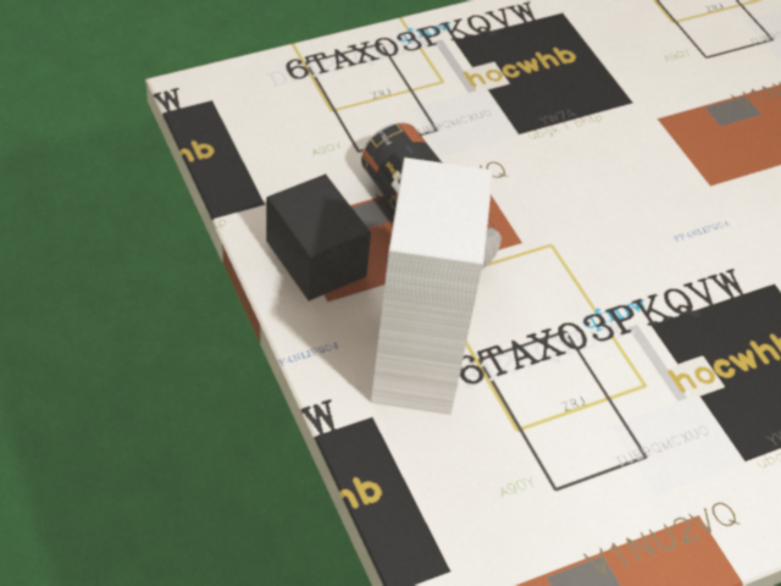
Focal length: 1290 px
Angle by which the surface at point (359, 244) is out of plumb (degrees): 1
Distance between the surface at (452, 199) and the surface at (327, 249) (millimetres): 150
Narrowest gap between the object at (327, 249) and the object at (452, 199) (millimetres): 38
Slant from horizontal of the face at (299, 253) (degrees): 89
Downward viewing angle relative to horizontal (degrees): 52
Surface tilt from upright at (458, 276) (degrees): 0
